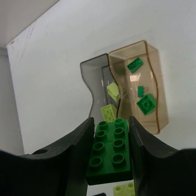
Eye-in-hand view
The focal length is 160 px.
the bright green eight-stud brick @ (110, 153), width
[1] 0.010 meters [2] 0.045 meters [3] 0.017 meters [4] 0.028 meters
[4]
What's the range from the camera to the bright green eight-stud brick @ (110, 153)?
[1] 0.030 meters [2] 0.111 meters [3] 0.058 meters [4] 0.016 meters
[2]
